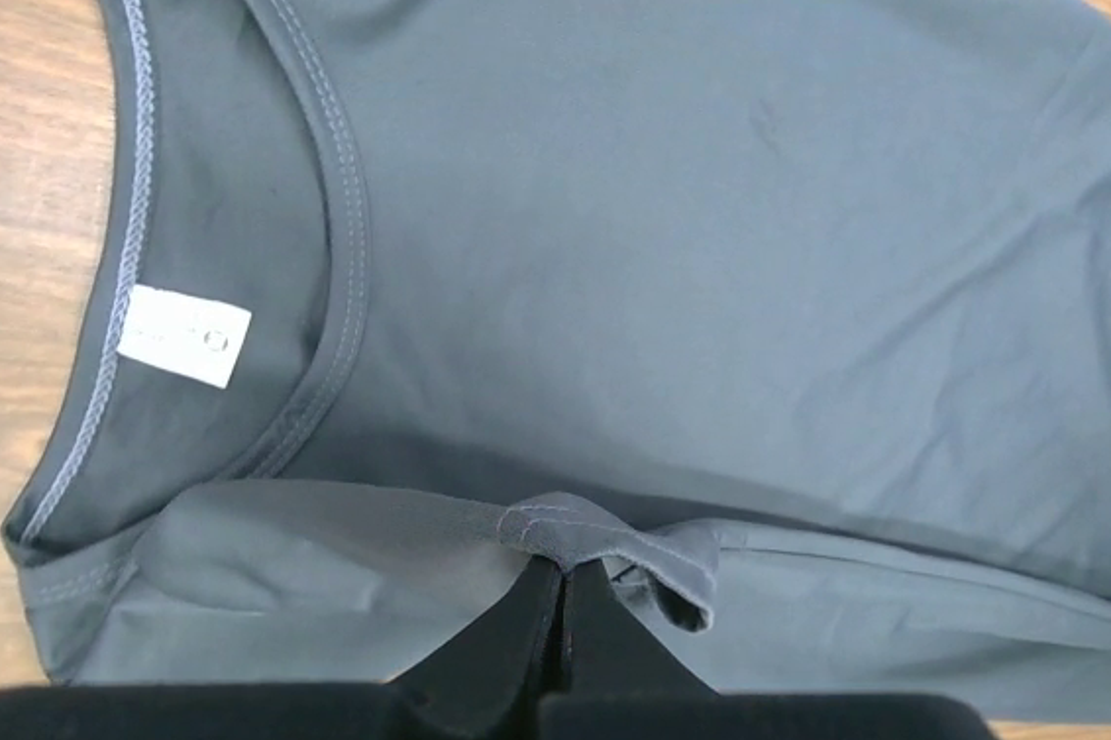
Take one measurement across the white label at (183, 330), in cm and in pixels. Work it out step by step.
Actual span: about 2.3 cm
Edges: (170, 372), (194, 297)
Apparent span = sqrt((194 - 170)^2 + (372 - 297)^2) = 79 px
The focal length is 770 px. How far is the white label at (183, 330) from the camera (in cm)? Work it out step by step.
Depth = focal length * actual span / apparent span = 770 * 2.3 / 79 = 22.4 cm
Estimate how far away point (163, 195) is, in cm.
21.6
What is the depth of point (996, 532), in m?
0.392
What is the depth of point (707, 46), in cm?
26.6
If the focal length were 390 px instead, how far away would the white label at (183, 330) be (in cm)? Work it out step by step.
Depth = focal length * actual span / apparent span = 390 * 2.3 / 79 = 11.4 cm
